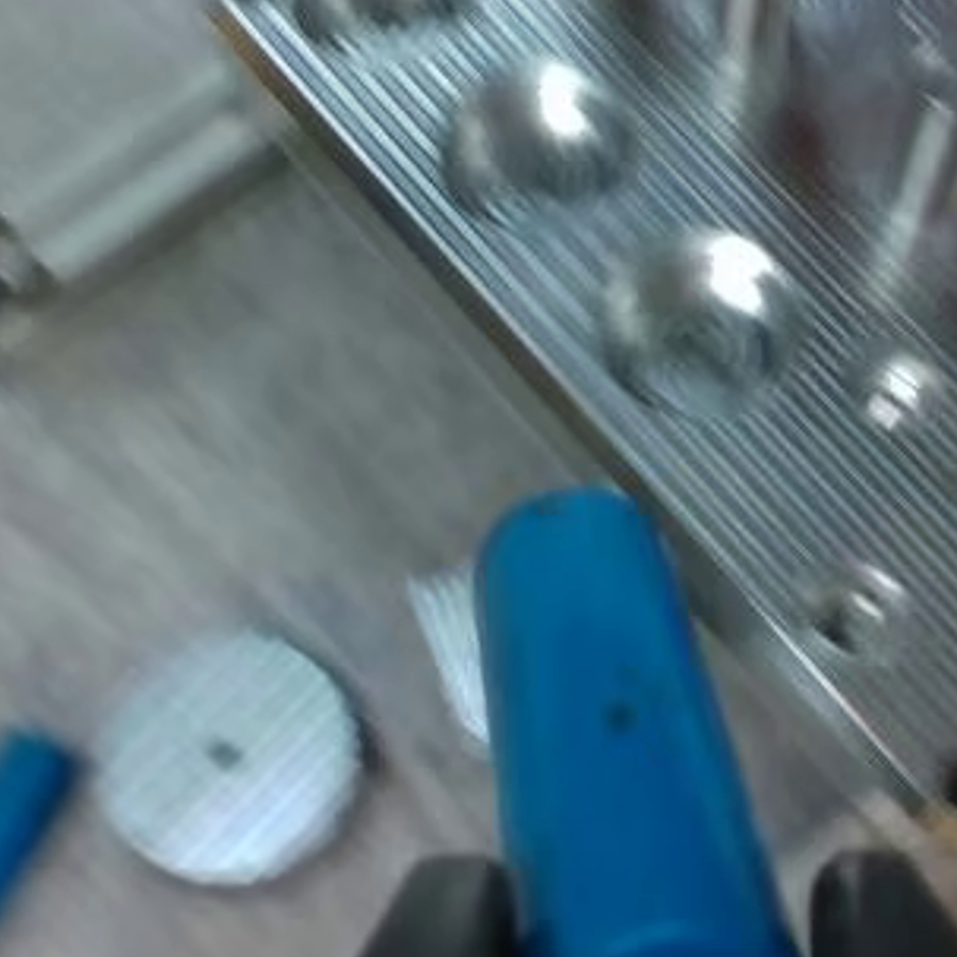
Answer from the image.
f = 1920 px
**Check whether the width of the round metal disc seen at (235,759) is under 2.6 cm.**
No.

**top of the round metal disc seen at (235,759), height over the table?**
Its top is 2.8 cm up.

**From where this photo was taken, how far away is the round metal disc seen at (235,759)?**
Its depth is about 37.9 cm.

